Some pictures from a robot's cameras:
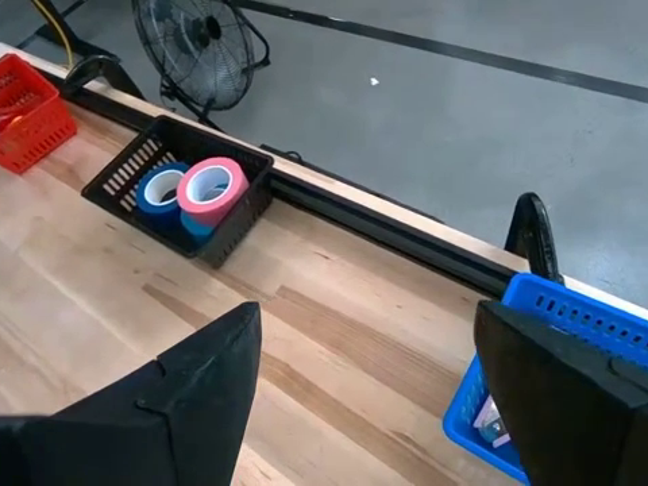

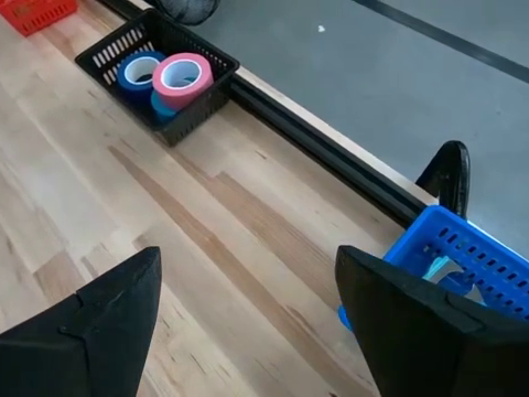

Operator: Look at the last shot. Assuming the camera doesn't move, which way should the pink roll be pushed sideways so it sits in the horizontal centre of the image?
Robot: right
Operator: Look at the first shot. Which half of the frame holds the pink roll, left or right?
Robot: left
